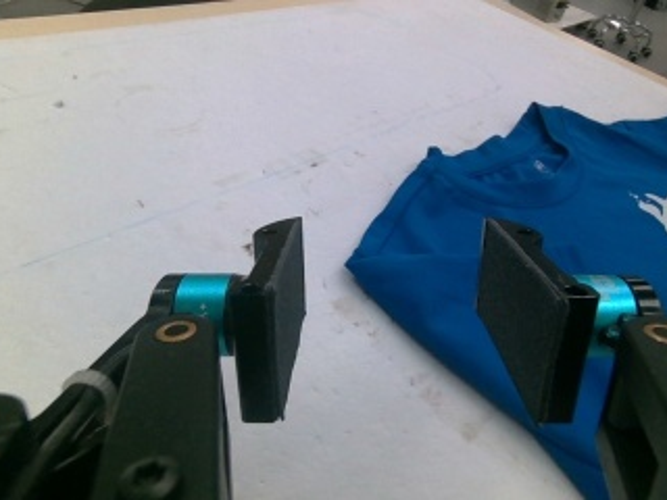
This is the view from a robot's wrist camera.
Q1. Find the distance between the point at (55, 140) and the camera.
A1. 9.6 inches

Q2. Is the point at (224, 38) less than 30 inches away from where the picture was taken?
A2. yes

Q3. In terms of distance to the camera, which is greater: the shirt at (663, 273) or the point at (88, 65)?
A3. the point at (88, 65)

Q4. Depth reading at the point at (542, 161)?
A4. 11.8 inches

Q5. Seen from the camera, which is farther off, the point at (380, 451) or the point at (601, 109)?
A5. the point at (601, 109)

